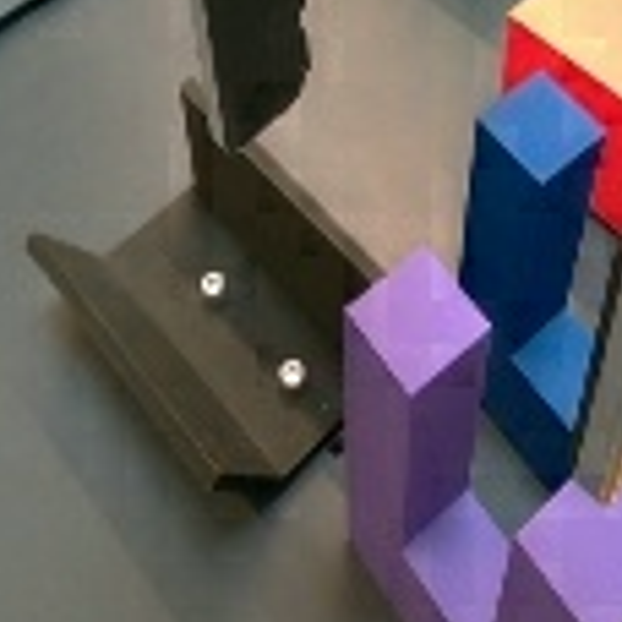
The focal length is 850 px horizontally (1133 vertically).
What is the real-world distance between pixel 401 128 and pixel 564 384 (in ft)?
0.521

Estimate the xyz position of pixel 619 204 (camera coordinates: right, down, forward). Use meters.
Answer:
(0.139, -0.036, 0.380)

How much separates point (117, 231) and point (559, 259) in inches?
8.13

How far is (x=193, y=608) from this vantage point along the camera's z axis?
0.309 metres

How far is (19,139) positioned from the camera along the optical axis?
43.9cm

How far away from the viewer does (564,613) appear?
0.650 feet

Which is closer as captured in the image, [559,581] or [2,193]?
[559,581]

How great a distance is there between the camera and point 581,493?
0.209 m

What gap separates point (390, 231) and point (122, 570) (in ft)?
0.544

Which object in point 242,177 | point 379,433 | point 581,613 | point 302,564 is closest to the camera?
point 581,613

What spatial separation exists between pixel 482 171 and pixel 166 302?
15.0 cm

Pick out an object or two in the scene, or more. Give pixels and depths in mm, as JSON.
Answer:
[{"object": "purple block", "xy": [471, 542], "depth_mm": 276}]

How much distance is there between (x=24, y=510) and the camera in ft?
1.095

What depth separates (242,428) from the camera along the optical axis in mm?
339

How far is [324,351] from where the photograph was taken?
35.6 cm

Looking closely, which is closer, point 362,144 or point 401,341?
point 401,341

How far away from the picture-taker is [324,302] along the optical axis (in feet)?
1.150

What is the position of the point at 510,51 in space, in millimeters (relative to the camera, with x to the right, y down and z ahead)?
(91, -88, 393)
